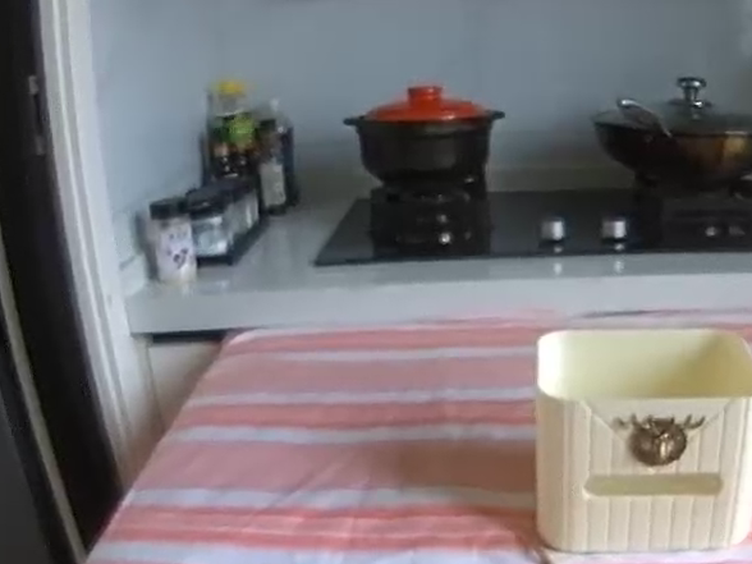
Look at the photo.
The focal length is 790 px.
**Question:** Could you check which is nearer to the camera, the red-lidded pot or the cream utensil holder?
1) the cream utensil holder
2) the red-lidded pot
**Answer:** 1

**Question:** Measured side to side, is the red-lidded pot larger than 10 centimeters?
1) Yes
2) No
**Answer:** 1

